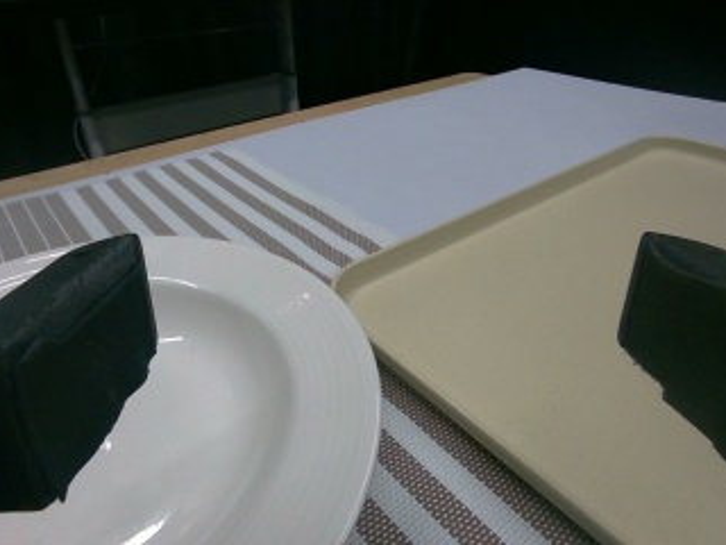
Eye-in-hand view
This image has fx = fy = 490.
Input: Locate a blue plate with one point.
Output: Not in frame
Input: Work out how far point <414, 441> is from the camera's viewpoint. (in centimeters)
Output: 18.5
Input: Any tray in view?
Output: Yes
